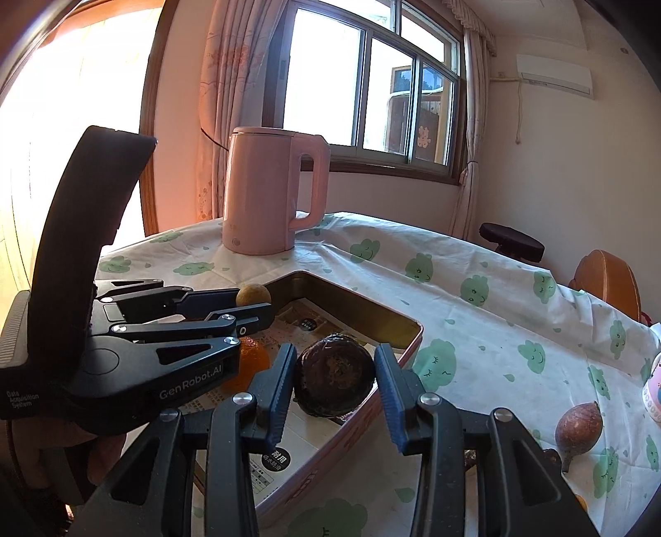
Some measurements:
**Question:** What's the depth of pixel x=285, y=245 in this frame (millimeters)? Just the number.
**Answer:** 438

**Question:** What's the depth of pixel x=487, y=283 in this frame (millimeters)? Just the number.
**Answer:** 323

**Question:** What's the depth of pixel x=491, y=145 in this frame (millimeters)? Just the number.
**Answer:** 1793

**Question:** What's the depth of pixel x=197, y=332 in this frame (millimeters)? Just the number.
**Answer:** 105

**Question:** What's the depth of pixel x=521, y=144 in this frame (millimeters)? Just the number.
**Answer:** 1577

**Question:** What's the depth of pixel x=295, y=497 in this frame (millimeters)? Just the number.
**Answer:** 99

